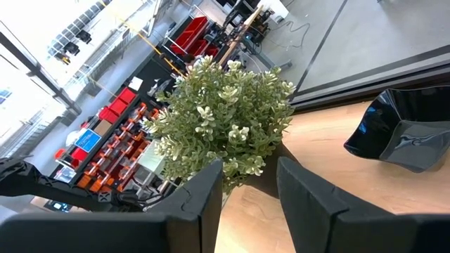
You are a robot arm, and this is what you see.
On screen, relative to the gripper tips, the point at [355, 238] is lower.
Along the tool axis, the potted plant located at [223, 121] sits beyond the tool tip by 13.8 cm.
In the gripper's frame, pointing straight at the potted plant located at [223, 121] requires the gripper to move down.
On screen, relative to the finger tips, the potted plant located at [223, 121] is higher.
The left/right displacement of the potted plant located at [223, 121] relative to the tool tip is 1.2 cm left.
